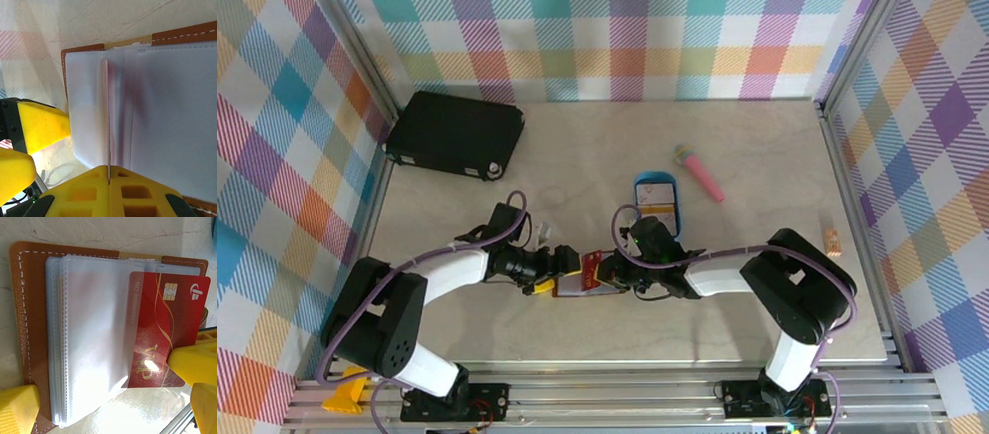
The estimated distance from point column 92, row 334 to the red credit card @ column 169, row 321 is 5.7 cm.
The estimated distance from point column 12, row 253 to point column 24, row 270 is 0.7 cm.
The estimated distance from point column 182, row 389 to point column 100, row 249 is 25.6 cm.
The estimated distance from point column 21, row 260 to point column 45, row 232 is 1.8 cm.
